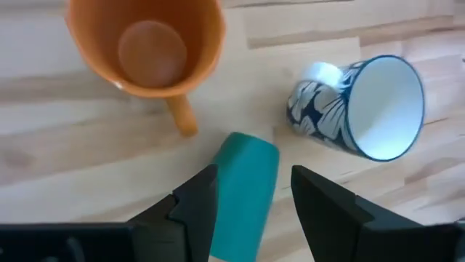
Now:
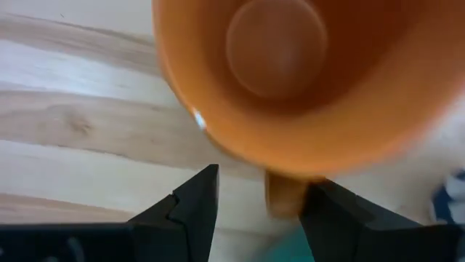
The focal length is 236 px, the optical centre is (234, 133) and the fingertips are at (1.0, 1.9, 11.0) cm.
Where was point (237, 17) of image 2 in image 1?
[122, 42]
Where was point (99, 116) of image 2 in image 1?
[37, 146]
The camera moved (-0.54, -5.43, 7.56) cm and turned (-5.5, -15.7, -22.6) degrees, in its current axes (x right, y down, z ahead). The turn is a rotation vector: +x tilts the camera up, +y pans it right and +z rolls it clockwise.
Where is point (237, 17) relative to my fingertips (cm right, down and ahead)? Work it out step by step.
Same point in image 1: (122, 42)
Lens distortion: small
With the camera's turn undone = (122, 42) rotated by (5.5, 15.7, 22.6) degrees = (234, -1)
Shift in y = -1 − 17 = -18 px
Pixels from centre = -1 − 133 = -134 px
Depth = (focal length × move down − pixels from centre × move ahead) ÷ shift = (236 × (-5.43) − (-134) × 7.56) ÷ (-18) = (-1281.48 − (-1013.04)) ÷ (-18) = -268.44 ÷ (-18) = 14.9 cm
Right of the camera = (x − centre x) × depth ÷ focal length = (237 − 234) × 14.9 ÷ 236 = 0.2 cm
Down from the camera = (y − centre y) × depth ÷ focal length = (17 − 133) × 14.9 ÷ 236 = -7.3 cm
From the fingertips = (right, down, depth) − fingertips = (0.2, -7.3, 14.9) − (1.0, 1.9, 11.0) = (-0.8, -9.2, 3.9) cm
Would closing now pinch that exact spot? no
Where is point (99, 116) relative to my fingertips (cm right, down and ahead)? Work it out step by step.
Same point in image 1: (37, 146)
Lens distortion: small
With the camera's turn undone = (37, 146) rotated by (5.5, 15.7, 22.6) degrees = (137, 69)
Shift in y = 69 − 116 = -47 px
Pixels from centre = 69 − 133 = -64 px
Depth = (focal length × move down − pixels from centre × move ahead) ÷ shift = (236 × (-5.43) − (-64) × 7.56) ÷ (-47) = (-1281.48 − (-483.84)) ÷ (-47) = -797.64 ÷ (-47) = 17.0 cm
Right of the camera = (x − centre x) × depth ÷ focal length = (99 − 234) × 17.0 ÷ 236 = -9.7 cm
Down from the camera = (y − centre y) × depth ÷ focal length = (116 − 133) × 17.0 ÷ 236 = -1.2 cm
From the fingertips = (right, down, depth) − fingertips = (-9.7, -1.2, 17.0) − (1.0, 1.9, 11.0) = (-10.7, -3.1, 6.0) cm
Would closing now pinch that exact spot? no
